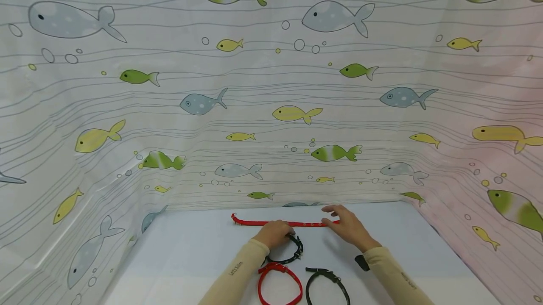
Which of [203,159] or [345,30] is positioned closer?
[345,30]

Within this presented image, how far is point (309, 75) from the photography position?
53.6cm

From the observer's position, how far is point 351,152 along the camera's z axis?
68.1cm

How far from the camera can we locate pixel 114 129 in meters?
0.514

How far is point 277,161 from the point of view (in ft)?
2.223

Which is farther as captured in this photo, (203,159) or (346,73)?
(203,159)

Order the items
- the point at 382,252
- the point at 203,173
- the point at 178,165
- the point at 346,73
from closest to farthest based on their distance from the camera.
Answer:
the point at 382,252 < the point at 346,73 < the point at 178,165 < the point at 203,173

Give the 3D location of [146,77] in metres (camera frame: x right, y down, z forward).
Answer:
(-0.327, -0.211, 0.503)

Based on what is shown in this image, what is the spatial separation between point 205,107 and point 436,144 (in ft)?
2.274

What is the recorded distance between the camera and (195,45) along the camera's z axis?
0.456 m

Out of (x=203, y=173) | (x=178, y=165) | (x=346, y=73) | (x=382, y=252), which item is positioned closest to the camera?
(x=382, y=252)

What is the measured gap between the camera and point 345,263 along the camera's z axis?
583mm

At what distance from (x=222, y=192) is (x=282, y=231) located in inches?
11.21

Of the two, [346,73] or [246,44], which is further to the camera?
[346,73]

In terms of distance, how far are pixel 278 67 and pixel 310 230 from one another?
586mm

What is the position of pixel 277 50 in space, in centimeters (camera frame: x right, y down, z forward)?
(0.4, -28.5, 49.7)

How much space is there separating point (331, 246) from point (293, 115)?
0.473 m

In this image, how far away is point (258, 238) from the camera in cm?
55.4

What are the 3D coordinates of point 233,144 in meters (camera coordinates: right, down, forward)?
(-0.134, -0.027, 0.637)

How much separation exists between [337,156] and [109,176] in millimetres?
665

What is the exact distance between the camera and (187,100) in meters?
0.527

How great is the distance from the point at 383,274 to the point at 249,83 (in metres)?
0.597

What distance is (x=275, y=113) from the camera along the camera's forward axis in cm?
58.7
